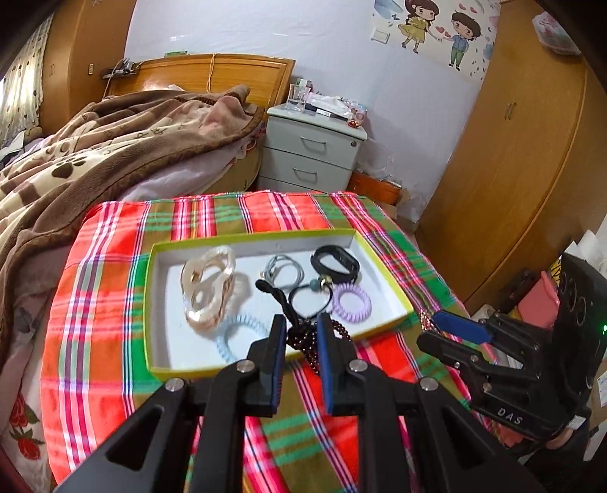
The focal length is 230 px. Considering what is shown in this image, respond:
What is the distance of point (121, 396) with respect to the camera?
0.13 metres

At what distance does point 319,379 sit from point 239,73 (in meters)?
1.43

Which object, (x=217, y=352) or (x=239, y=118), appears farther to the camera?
(x=239, y=118)

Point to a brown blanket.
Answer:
(95, 151)

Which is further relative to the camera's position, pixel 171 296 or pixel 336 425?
pixel 171 296

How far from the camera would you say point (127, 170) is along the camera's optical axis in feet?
1.28

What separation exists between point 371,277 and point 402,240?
0.480 feet

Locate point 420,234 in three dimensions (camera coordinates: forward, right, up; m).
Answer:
(1.368, 0.782, 0.170)

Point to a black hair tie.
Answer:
(311, 299)

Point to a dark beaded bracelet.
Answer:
(303, 341)

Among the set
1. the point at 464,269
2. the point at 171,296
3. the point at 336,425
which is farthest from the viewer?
the point at 464,269

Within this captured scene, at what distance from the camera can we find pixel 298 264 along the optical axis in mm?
298

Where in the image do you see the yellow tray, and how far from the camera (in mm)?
(383, 280), 296 mm

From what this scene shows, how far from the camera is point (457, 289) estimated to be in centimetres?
87.5

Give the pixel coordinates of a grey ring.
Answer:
(282, 271)

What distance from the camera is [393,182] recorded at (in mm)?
1208

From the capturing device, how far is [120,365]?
155mm

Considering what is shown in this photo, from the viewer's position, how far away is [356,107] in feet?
3.21

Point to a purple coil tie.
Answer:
(350, 301)

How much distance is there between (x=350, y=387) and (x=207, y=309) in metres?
0.16

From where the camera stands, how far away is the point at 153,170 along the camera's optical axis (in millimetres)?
427

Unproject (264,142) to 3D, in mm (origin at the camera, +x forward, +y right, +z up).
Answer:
(865, -149, 487)

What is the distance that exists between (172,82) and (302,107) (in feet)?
3.25
